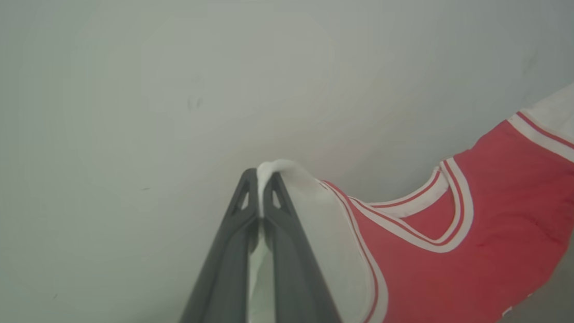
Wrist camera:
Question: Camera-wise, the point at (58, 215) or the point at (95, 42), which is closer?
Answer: The point at (95, 42) is closer to the camera.

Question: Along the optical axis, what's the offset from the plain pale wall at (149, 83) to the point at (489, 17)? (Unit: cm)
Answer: 10.9 centimetres behind.

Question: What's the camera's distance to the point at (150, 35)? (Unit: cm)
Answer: About 27.0 centimetres from the camera.

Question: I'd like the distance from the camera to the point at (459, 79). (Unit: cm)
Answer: I'd estimate 43.8 centimetres.

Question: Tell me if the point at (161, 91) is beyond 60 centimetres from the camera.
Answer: No

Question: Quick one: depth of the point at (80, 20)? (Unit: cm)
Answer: The point at (80, 20) sits about 24.3 centimetres away.

